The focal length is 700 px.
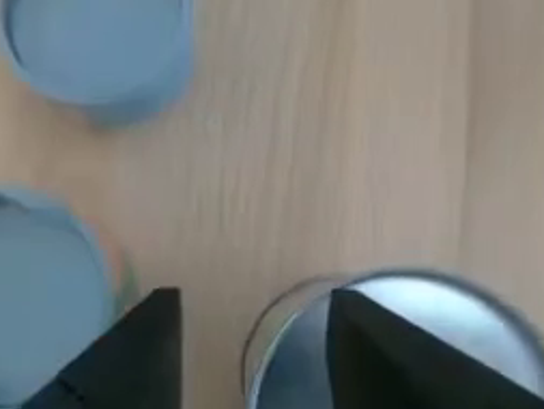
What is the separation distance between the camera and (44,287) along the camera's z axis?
0.19 meters

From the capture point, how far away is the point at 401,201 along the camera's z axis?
24.9 centimetres

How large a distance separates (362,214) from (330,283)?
0.088 feet

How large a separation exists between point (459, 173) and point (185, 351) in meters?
0.11

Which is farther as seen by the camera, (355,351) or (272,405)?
(272,405)

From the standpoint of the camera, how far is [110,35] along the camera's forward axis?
0.739ft

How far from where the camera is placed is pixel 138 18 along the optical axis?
226 millimetres

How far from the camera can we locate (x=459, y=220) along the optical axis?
249 millimetres

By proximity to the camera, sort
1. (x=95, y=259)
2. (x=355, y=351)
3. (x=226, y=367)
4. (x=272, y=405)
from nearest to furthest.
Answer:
(x=355, y=351) → (x=272, y=405) → (x=95, y=259) → (x=226, y=367)

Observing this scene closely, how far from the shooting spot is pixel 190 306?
0.24m

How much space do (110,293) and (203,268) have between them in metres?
0.06

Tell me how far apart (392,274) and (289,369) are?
30 millimetres

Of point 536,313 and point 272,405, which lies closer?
point 272,405

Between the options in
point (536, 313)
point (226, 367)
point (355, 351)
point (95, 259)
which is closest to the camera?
point (355, 351)

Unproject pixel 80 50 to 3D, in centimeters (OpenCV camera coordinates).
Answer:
(-6.3, -5.1, 22.4)

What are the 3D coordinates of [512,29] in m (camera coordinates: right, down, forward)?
(0.101, -0.074, 0.306)

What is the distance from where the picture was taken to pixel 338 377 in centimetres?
10.0

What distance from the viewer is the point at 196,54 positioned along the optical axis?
10.01 inches

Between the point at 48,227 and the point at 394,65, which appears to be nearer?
the point at 48,227

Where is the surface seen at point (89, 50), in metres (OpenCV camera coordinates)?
(-0.060, -0.051, 0.224)

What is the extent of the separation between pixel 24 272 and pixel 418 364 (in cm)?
13.9

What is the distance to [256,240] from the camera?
0.806ft

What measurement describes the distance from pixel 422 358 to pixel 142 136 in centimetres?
18.4
